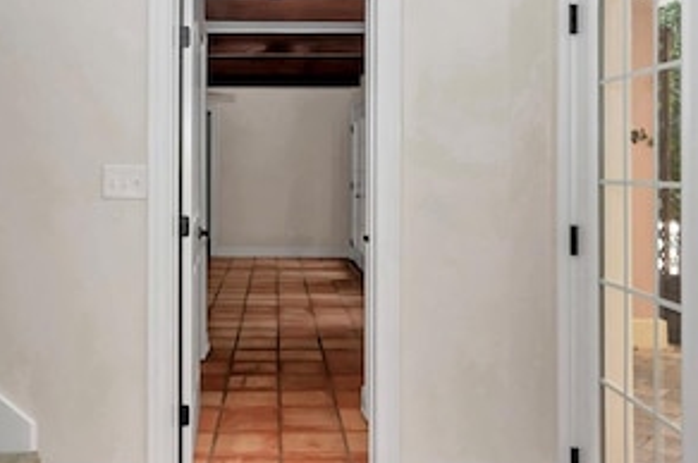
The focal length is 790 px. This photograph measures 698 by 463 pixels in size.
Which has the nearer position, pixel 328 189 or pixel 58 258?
pixel 58 258

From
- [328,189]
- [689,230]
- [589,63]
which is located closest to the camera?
[689,230]

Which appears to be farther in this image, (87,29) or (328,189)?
(328,189)

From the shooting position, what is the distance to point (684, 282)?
6.53 ft

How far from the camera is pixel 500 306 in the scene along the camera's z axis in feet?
9.33

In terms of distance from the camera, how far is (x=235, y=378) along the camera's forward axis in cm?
427

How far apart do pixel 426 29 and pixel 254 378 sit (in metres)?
2.29

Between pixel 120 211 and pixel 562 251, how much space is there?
1.50m

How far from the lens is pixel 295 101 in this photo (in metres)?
9.84

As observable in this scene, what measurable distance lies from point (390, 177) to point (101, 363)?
3.93ft

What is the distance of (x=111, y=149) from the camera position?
2663 mm

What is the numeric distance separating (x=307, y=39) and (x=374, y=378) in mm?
4522

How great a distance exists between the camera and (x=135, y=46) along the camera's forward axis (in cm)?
263

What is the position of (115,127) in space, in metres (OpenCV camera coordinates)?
(-0.81, -0.36, 2.66)

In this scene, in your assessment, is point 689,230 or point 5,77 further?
point 5,77

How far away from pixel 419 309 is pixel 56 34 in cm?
158

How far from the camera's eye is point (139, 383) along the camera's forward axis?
2766mm

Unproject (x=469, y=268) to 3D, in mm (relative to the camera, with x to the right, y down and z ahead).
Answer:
(411, 120, 2821)

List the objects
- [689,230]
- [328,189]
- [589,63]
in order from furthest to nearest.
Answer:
1. [328,189]
2. [589,63]
3. [689,230]

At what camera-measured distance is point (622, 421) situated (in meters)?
2.43

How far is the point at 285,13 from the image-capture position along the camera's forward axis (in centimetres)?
583

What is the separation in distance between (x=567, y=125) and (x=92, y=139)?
1.61 meters

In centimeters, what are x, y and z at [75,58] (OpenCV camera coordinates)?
(-95, -60, 262)
